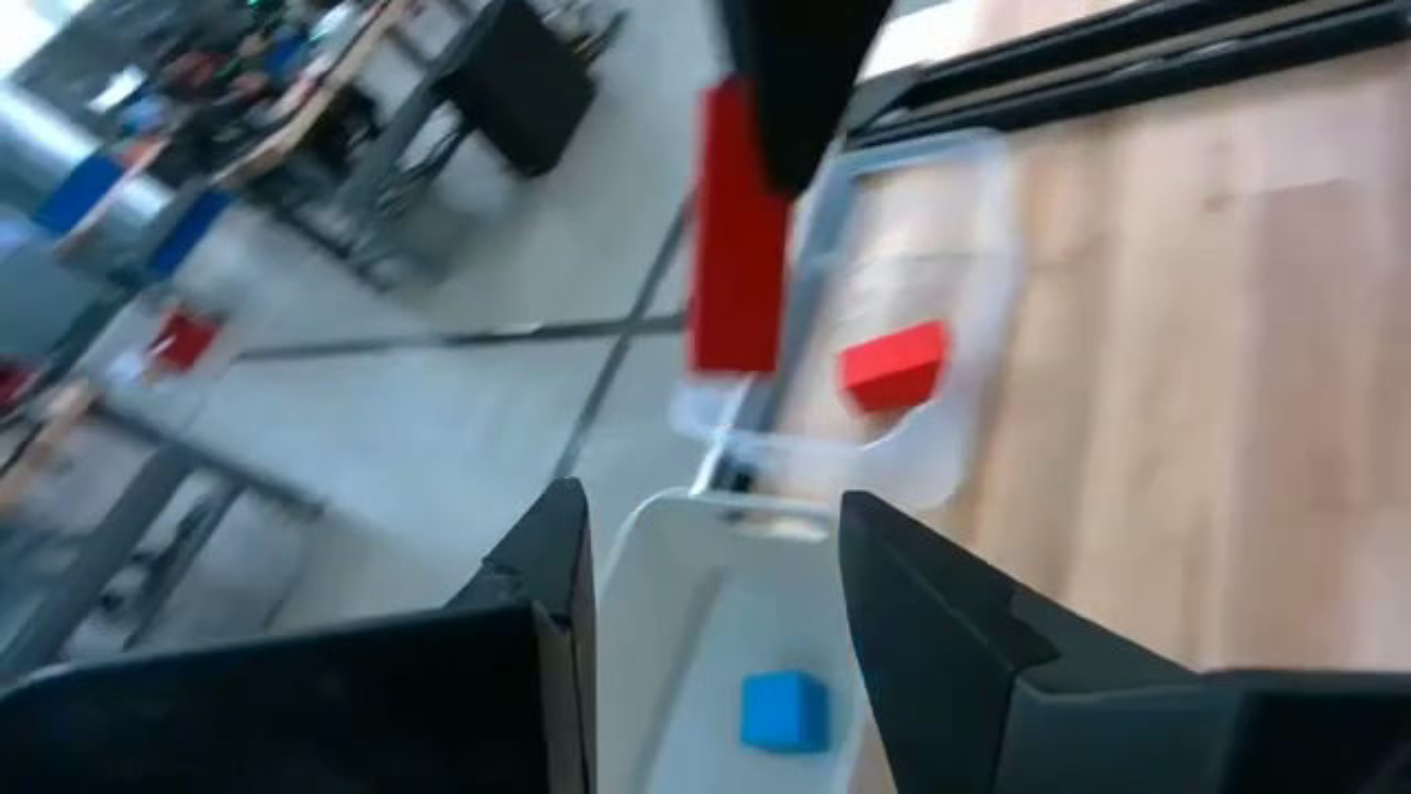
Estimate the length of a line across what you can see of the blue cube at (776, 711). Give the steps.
True size ≈ 4.0 cm
Opposite edges: (741, 711), (830, 711)
Apparent size = 830 − 741 = 89 px
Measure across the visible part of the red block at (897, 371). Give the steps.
True size ≈ 5.9 cm
Opposite edges: (842, 389), (947, 355)
Apparent size = √((947 − 842)² + (389 − 355)²) = 110 px
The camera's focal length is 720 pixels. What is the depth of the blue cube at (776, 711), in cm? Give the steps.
Depth = focal length × true size ÷ apparent size = 720 × 4.0 ÷ 89 = 32.4 cm
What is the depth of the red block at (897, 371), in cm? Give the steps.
Depth = focal length × true size ÷ apparent size = 720 × 5.9 ÷ 110 = 38.6 cm
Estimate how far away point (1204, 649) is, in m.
0.267
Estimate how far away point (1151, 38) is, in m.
0.437
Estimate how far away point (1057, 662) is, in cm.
5.8
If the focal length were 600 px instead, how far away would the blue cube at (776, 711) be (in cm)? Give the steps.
Depth = focal length × true size ÷ apparent size = 600 × 4.0 ÷ 89 = 27.0 cm
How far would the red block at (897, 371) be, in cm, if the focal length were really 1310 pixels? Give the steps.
Depth = focal length × true size ÷ apparent size = 1310 × 5.9 ÷ 110 = 70.3 cm
